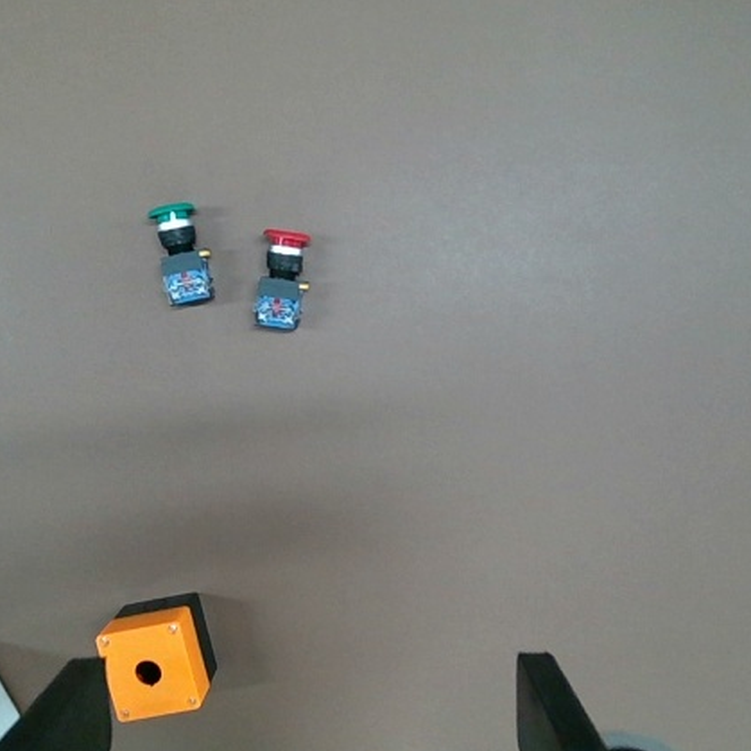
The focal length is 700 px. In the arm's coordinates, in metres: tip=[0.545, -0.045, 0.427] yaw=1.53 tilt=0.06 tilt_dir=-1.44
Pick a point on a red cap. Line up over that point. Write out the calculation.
Red cap: pixel (280, 237)
Spot straight below the gripper: (370, 421)
Gap right in the picture ≈ -0.068 m
Gap up in the picture ≈ 0.150 m
Picture right, in the arm's axes = (cos(yaw), sin(yaw)) = (cos(1.53), sin(1.53)) = (0.041, 0.999)
Picture up, in the arm's axes = (-sin(yaw), cos(yaw)) = (-0.999, 0.041)
Move = gap right · picture right + gap up · picture up = -0.068 · (0.041, 0.999) + 0.150 · (-0.999, 0.041) = (-0.153, -0.062) m
New position = tip + move = (0.545, -0.045) + (-0.153, -0.062) = (0.392, -0.107) m
Distance to move = √((-0.153)² + (-0.062)²) = 0.165 m
Lined up before the move (within 0.02 m)? 0.165 ≥ 0.02, so no
